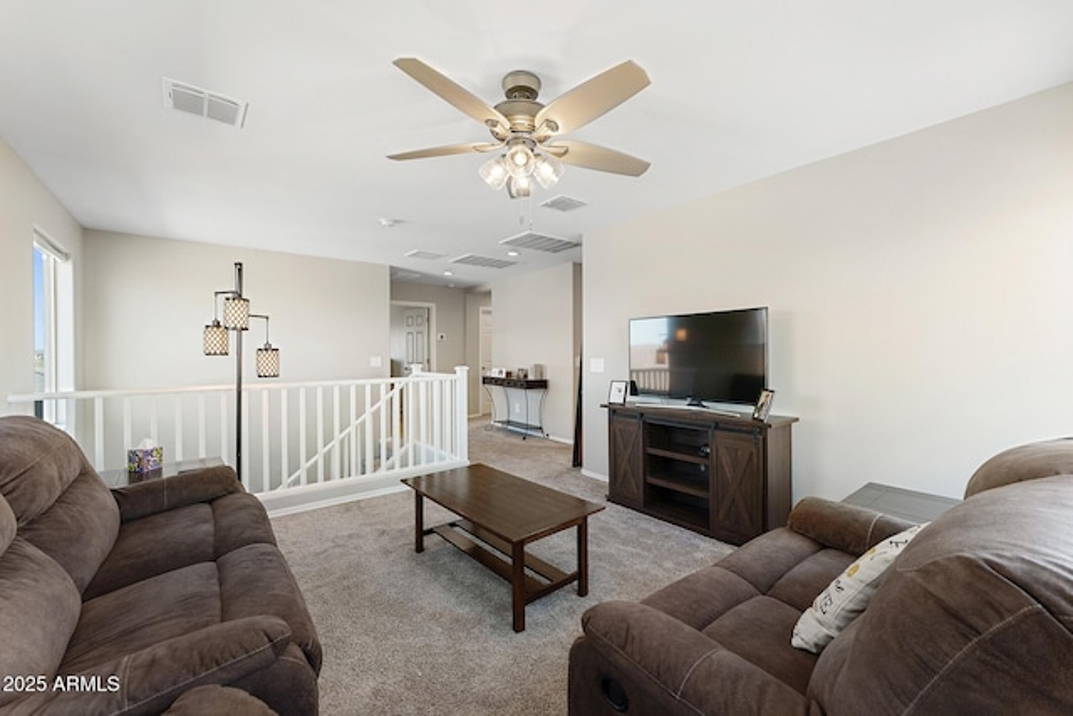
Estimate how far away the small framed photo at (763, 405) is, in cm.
288.7
